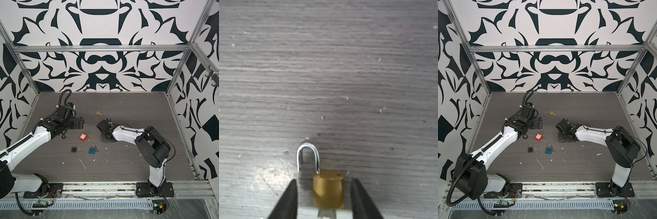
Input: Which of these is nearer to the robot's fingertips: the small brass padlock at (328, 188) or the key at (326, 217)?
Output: Should be the small brass padlock.
